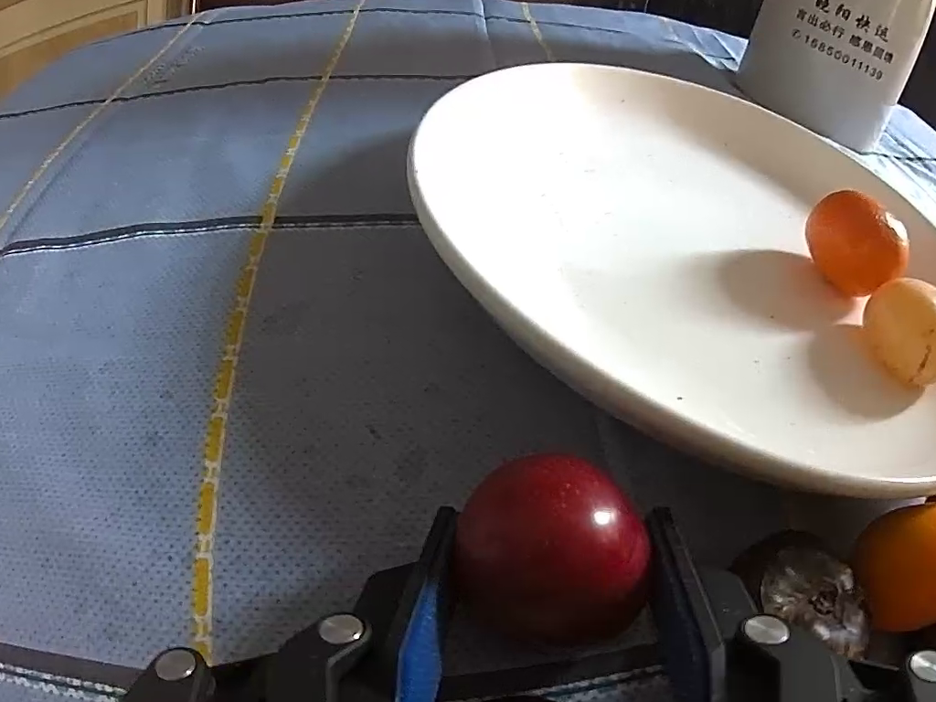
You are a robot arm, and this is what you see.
Input: If the frame were rotated by one half-turn, where would the pale fruit at 913,332 sit relative to the red fruit at 549,579, right or left?
(A) right (B) left
Output: (B) left
Input: If the column index for the red fruit at 549,579 were accidentally copied from the pale fruit at 913,332, would it be too small or too large, with columns numbered left to right?
(A) too large (B) too small
Output: (A) too large
Input: If a fog effect that thickens with distance were added to this image, which of the pale fruit at 913,332 or the red fruit at 549,579 would look more washed out?
(A) the red fruit (B) the pale fruit
Output: (B) the pale fruit
Input: In the OpenGL convention, where the camera looks down the negative z axis, which object has the more negative z value, the pale fruit at 913,332 or the red fruit at 549,579?
(A) the pale fruit (B) the red fruit
Output: (A) the pale fruit
